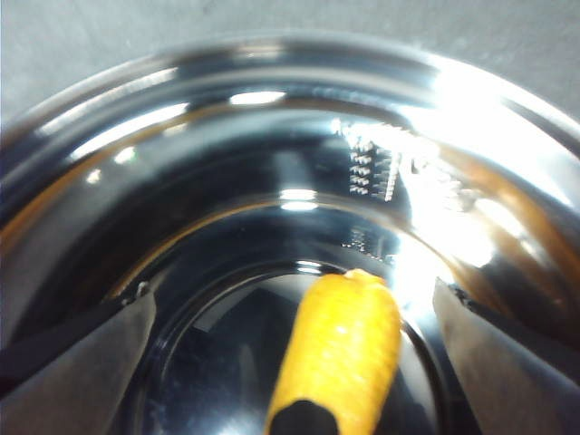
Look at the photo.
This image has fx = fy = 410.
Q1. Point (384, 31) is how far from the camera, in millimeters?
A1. 311 mm.

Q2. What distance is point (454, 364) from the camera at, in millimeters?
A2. 121 mm.

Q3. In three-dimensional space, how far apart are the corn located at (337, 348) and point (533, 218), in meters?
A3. 0.077 m.

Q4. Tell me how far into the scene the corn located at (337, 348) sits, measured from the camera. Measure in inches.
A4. 5.4 in.

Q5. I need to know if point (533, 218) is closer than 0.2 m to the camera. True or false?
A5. True.

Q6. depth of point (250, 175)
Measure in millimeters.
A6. 178 mm.

